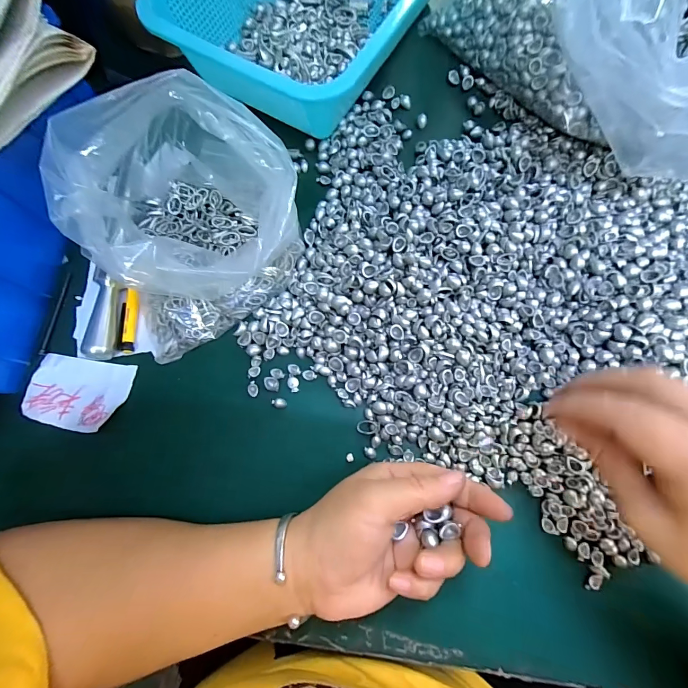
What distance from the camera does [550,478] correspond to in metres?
0.251

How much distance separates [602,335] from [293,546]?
0.836 feet

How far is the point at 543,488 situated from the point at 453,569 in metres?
0.097

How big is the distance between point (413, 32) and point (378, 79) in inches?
2.69

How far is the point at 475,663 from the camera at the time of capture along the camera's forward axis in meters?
0.230

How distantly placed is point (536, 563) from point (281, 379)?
217mm

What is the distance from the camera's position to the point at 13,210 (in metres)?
0.254

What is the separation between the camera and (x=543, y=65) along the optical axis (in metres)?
0.293

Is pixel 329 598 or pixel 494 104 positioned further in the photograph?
pixel 494 104

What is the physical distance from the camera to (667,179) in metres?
0.291

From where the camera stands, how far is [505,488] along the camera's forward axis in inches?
10.08

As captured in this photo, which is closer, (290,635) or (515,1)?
(290,635)

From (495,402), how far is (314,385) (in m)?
0.135

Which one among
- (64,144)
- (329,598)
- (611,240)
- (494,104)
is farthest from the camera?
(494,104)

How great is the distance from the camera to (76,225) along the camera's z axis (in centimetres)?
23.2

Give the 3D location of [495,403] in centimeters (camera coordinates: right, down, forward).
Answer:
(11.1, 4.4, 26.5)

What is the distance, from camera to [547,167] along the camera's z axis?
0.304 metres

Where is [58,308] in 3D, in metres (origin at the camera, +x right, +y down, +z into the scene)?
(-0.234, -0.029, 0.297)

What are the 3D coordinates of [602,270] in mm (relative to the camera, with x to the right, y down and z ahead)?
(196, -56, 276)

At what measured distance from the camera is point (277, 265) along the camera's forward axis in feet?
0.951

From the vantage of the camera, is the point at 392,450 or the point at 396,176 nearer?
the point at 392,450

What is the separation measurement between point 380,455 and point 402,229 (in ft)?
0.569

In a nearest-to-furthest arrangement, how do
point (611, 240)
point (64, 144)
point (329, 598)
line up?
point (329, 598), point (64, 144), point (611, 240)
